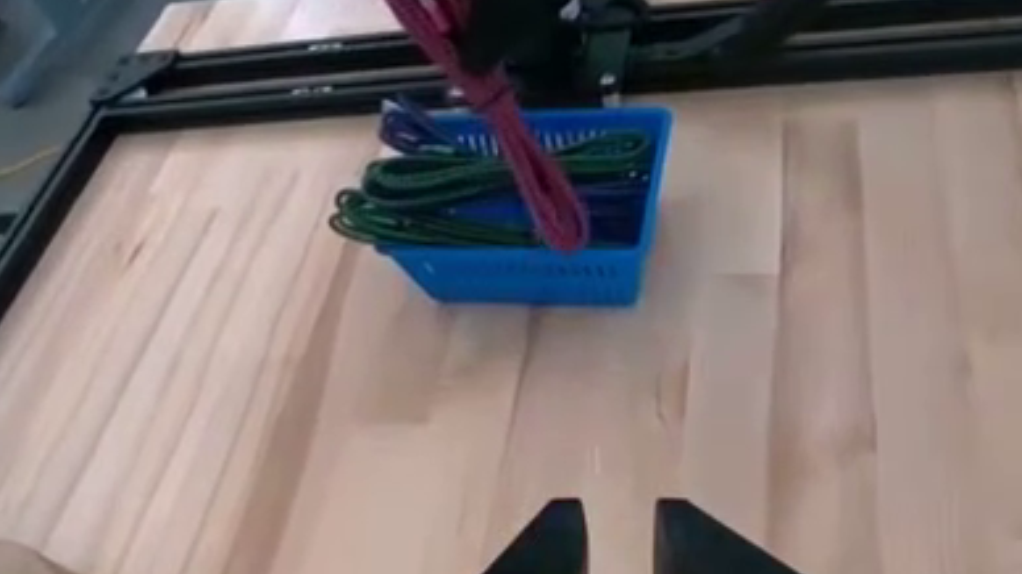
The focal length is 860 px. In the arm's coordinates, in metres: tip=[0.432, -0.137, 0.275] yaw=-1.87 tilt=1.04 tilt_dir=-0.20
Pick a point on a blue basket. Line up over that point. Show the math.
Blue basket: at (538, 261)
Where the gripper would land: below the picture
Error right in the picture ~ -0.051 m
Error up in the picture ~ 0.287 m
Picture right, in the arm's axes = (cos(yaw), sin(yaw)) = (cos(-1.87), sin(-1.87)) = (-0.295, -0.956)
Picture up, in the arm's axes = (-sin(yaw), cos(yaw)) = (0.956, -0.295)
Move = error right * picture right + error up * picture up = -0.051 * (-0.295, -0.956) + 0.287 * (0.956, -0.295) = (0.289, -0.036) m
Goal = tip + move = (0.432, -0.137) + (0.289, -0.036) = (0.721, -0.173) m
Length of the move = sqrt(0.289**2 + (-0.036)**2) = 0.291 m
Lined up already (within 0.02 m)? 0.291 >= 0.02, so no
